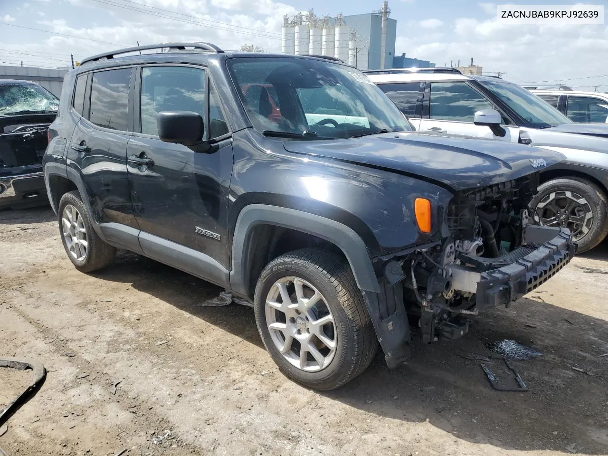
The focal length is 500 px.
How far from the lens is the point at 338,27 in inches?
2336

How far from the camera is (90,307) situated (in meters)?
4.26

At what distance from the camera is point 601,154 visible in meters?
5.38

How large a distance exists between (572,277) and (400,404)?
10.2 feet

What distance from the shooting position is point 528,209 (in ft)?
11.7

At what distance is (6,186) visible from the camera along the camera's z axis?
7.07 metres

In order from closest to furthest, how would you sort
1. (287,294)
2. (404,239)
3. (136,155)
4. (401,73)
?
(404,239), (287,294), (136,155), (401,73)

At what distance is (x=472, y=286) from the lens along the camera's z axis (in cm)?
256

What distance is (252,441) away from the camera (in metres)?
2.56

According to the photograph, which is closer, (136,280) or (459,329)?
(459,329)

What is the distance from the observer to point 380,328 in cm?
260

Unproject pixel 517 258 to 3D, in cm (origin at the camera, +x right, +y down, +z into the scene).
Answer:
(125, 18, 294)

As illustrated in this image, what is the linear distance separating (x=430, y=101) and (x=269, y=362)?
465cm

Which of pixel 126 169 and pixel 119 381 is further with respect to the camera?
pixel 126 169

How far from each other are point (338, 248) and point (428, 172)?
2.13 ft

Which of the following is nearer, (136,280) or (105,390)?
(105,390)

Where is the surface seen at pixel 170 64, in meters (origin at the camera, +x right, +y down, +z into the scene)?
(-0.99, -1.21, 3.71)

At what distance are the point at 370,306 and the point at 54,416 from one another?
185 cm

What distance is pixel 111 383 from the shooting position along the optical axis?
310cm

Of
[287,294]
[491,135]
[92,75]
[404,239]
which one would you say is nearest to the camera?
[404,239]

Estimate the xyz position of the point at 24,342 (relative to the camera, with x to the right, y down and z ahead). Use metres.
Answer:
(-2.02, 0.83, 3.63)

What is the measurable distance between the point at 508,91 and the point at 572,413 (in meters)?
4.80

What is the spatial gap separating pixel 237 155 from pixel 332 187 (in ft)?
2.63
